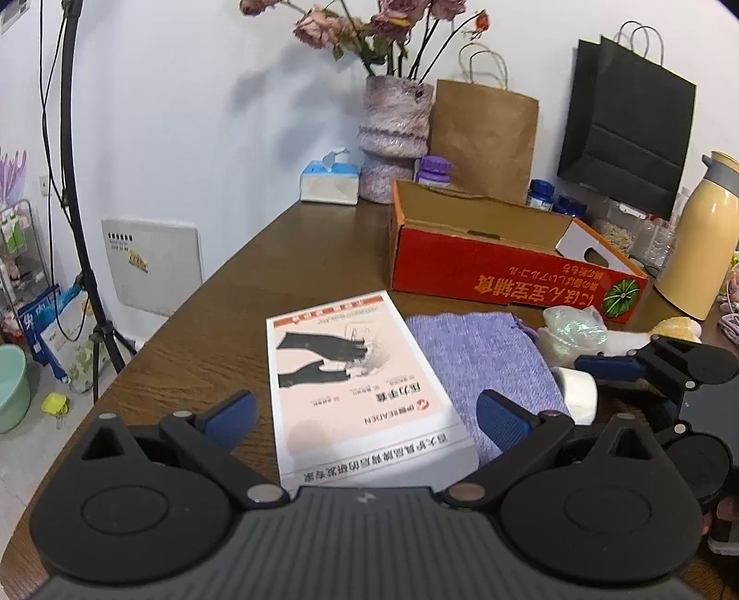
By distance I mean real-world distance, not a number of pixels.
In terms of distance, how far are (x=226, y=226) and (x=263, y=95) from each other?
1.137 feet

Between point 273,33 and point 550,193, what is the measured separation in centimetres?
67.8

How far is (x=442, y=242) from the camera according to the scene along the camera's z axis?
1.026 feet

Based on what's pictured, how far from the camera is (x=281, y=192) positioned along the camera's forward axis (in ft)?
2.46

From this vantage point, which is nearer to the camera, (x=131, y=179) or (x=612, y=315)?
(x=612, y=315)

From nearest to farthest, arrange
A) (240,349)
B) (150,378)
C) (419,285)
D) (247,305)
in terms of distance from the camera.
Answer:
1. (150,378)
2. (240,349)
3. (247,305)
4. (419,285)

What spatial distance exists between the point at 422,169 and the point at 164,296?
0.87 m

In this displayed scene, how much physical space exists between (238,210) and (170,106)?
0.35 metres

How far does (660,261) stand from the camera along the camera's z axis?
63.7 centimetres

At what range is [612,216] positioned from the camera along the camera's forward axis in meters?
0.55

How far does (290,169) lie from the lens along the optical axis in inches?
28.26

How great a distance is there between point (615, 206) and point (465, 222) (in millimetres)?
339

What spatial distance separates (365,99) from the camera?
52.9 cm

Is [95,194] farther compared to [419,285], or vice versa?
[95,194]

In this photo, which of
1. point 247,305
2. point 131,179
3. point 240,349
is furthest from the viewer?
point 131,179

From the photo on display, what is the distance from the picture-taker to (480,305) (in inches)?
13.60

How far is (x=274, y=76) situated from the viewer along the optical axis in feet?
1.99

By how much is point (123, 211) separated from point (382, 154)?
0.82m

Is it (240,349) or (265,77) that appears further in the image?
(265,77)

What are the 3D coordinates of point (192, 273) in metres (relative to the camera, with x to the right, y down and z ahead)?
(-0.503, -0.100, 0.898)

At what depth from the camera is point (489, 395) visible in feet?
0.42

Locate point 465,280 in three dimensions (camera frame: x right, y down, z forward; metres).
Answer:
(0.098, -0.028, 0.335)

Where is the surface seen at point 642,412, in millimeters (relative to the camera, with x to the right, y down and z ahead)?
(244, 93, 222)
